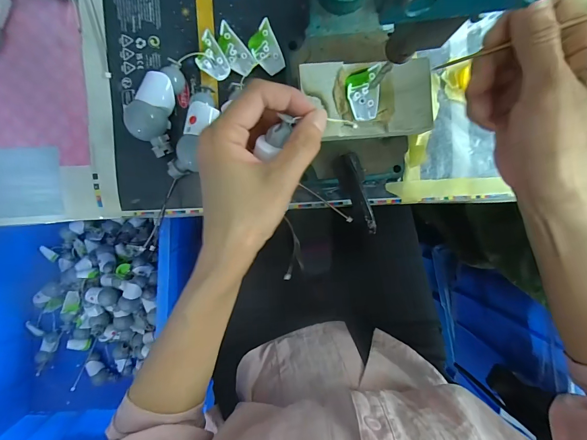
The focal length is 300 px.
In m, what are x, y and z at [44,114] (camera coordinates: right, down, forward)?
(-0.254, -0.107, 0.310)

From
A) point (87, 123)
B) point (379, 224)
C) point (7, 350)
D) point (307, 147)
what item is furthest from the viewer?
point (7, 350)

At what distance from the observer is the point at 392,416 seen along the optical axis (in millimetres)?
247

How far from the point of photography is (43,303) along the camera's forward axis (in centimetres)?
67.2

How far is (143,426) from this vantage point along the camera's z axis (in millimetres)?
267

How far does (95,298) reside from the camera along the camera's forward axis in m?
0.60

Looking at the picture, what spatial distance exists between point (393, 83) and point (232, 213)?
6.88 inches

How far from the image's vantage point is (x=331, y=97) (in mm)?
253

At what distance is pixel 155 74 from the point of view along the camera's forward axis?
0.907ft

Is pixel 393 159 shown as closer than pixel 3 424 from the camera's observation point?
Yes

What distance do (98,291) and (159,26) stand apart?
51.6 centimetres

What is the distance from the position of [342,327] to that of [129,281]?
0.42 m

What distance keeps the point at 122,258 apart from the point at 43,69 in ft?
1.32

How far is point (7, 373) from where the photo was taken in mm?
654

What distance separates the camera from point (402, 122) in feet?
0.84

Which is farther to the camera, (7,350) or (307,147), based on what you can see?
(7,350)

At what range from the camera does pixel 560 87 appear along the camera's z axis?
17.6 cm

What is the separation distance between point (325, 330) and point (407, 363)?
0.378 feet

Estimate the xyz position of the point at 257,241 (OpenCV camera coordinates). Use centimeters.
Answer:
(-2.4, 1.4, 20.3)

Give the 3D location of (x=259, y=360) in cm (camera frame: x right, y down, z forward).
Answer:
(-4.5, 18.6, 40.0)

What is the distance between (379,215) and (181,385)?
36.2cm

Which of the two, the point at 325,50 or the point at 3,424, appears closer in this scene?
the point at 325,50

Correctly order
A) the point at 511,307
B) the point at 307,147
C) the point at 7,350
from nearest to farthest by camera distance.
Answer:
the point at 307,147 < the point at 511,307 < the point at 7,350
